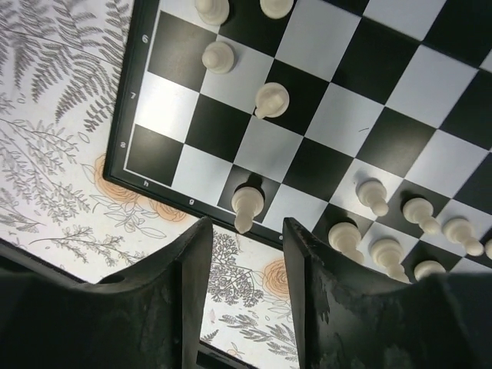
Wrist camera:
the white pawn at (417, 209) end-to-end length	2 centimetres
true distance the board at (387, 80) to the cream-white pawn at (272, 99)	6 centimetres
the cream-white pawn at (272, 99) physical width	2 centimetres
